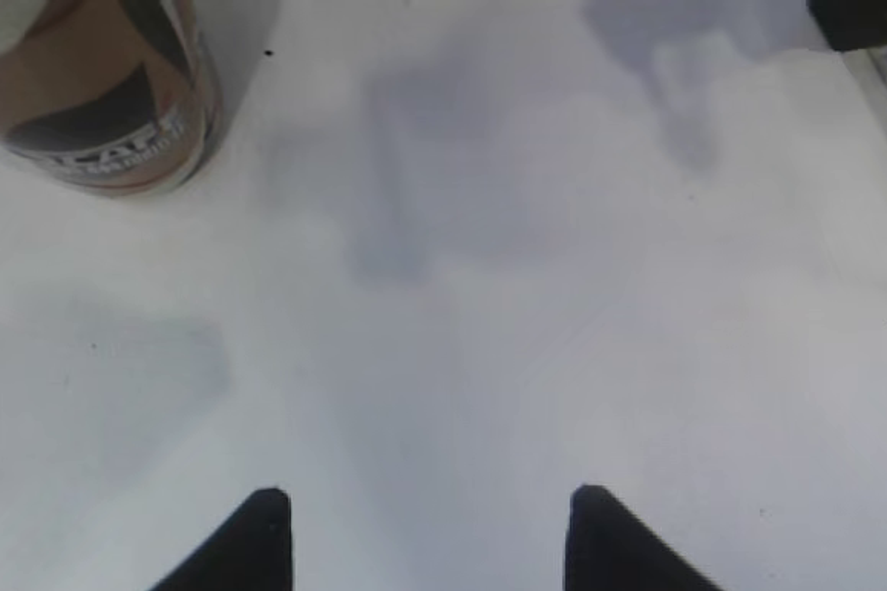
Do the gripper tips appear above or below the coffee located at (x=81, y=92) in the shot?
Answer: The gripper tips appear below the coffee located at (x=81, y=92) in the shot.
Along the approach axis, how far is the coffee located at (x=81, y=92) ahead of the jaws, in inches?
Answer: 2.0 inches in the pointing direction.
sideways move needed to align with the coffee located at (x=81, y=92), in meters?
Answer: Maybe 0.066 meters left.
